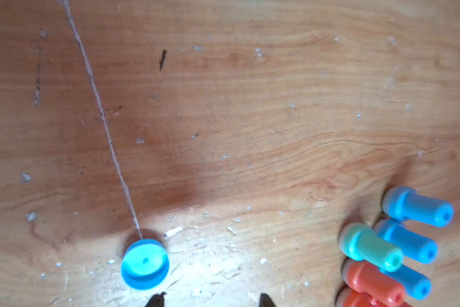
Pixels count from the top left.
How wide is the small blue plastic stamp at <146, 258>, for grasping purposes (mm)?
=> 26
